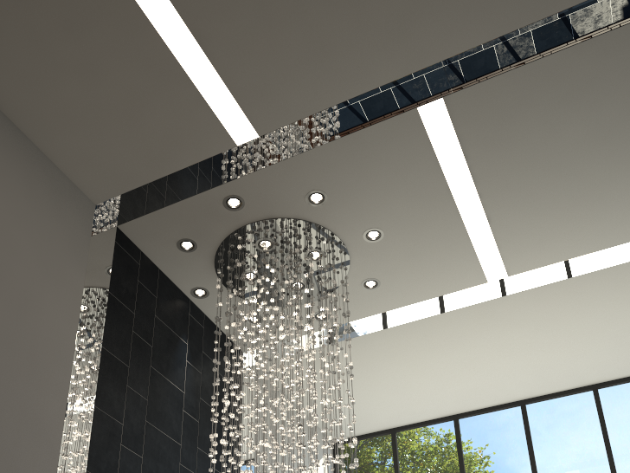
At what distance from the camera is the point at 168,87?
5.84 m

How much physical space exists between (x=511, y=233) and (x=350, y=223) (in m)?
1.49

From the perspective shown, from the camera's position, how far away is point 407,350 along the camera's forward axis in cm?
856

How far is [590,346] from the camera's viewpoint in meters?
8.60

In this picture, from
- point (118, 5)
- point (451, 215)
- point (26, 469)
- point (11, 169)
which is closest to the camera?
point (26, 469)

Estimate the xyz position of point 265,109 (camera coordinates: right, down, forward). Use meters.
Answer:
(-0.38, -0.92, 6.02)

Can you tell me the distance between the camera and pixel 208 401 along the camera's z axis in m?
7.38

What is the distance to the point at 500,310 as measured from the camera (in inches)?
317

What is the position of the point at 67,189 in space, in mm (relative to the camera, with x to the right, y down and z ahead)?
(-2046, -383, 6380)

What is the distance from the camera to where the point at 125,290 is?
666cm

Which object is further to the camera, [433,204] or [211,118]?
[433,204]

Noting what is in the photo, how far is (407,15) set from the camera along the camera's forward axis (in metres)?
5.52

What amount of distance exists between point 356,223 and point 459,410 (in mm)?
3896

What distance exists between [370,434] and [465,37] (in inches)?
235

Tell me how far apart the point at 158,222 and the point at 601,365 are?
17.9 ft

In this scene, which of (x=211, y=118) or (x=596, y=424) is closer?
(x=211, y=118)

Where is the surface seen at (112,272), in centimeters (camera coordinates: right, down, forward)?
(-176, 30, 657)

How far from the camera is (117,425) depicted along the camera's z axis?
19.2 feet

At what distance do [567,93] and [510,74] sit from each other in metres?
0.49

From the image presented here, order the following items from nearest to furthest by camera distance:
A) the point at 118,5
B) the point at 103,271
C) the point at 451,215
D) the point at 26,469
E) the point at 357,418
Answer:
the point at 26,469, the point at 118,5, the point at 103,271, the point at 451,215, the point at 357,418

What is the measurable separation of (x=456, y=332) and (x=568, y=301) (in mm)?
1181

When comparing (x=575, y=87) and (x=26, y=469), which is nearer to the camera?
(x=26, y=469)

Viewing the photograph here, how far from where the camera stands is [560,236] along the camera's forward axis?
720cm
